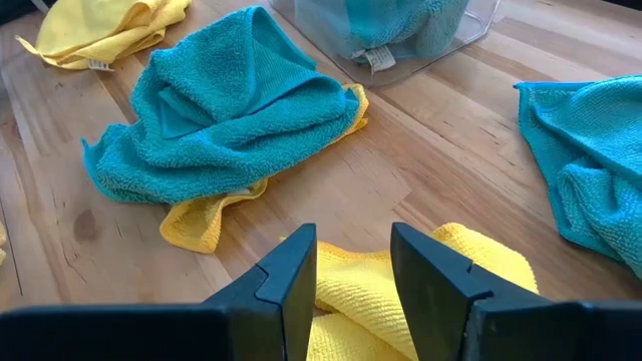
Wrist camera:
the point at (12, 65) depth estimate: 39.7 centimetres
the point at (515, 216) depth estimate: 20.5 centimetres
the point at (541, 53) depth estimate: 28.5 centimetres
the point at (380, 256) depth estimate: 19.3 centimetres
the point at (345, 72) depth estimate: 30.5 centimetres
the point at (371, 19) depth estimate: 26.7 centimetres
